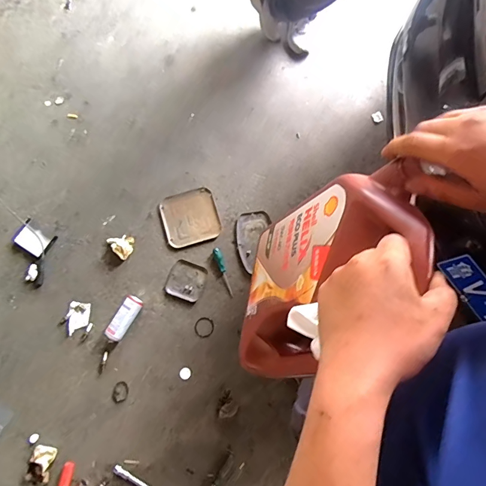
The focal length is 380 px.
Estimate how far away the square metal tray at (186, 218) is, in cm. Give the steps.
Edge pixels: (162, 226), (217, 210)
Actual span ≈ 22.5 cm
Span in pixels = √((217 - 162)² + (226 - 210)²) = 57 px
Depth = focal length · actual span / span in pixels = 380 · 22.5 / 57 = 150.0 cm
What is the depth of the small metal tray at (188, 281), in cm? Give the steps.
Edge pixels: (192, 263), (179, 299)
Actual span ≈ 14.4 cm
Span in pixels = √((192 - 179)² + (299 - 263)²) = 38 px
Depth = focal length · actual span / span in pixels = 380 · 14.4 / 38 = 144.0 cm
